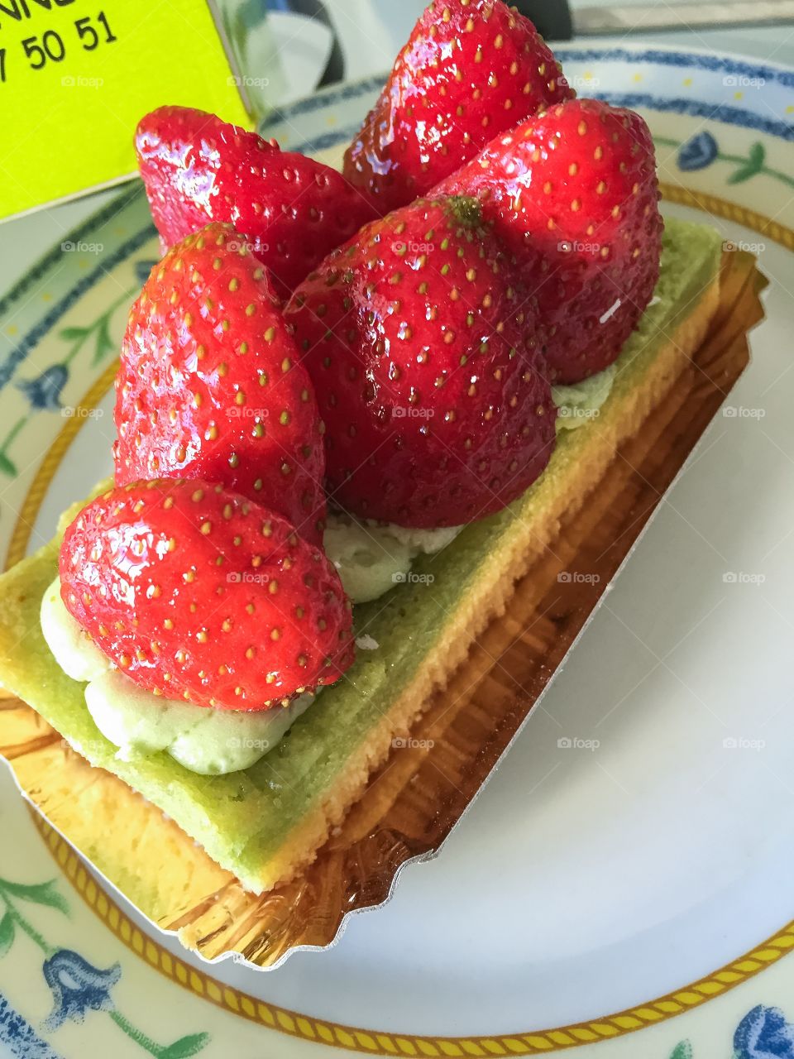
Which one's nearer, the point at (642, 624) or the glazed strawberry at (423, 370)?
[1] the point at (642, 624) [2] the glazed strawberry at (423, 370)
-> [2]
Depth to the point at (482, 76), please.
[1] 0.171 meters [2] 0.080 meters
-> [1]
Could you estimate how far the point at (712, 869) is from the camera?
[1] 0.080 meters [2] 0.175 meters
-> [2]
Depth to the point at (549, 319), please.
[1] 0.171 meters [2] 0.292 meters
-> [1]
